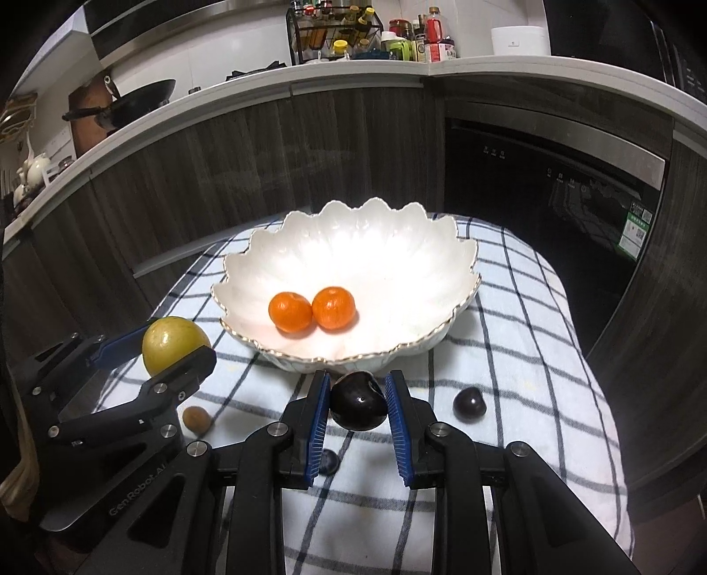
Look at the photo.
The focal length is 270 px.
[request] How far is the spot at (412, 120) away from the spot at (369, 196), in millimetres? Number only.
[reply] 263
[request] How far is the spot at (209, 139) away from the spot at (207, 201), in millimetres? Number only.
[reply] 168
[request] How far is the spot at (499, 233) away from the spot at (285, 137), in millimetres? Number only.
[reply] 536
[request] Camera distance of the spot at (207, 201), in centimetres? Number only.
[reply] 59.8
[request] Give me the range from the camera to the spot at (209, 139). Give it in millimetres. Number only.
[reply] 499
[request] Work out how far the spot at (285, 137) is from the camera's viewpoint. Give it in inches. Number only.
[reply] 22.4
